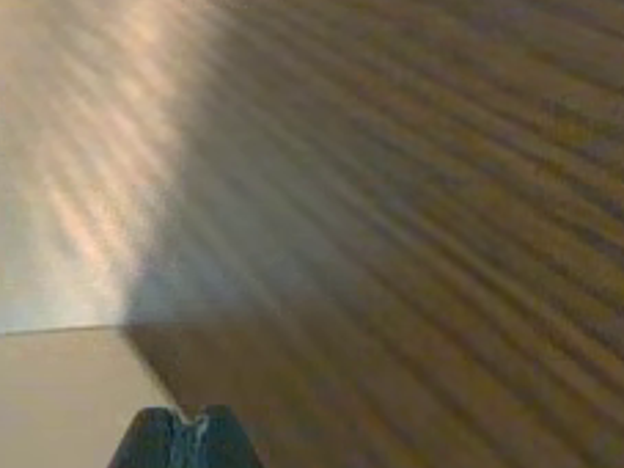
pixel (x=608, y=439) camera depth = 16.1 centimeters
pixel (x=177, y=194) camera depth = 26.3 centimeters
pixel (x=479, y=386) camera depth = 18.1 centimeters
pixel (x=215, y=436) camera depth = 8.7 centimeters
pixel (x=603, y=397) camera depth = 16.1 centimeters
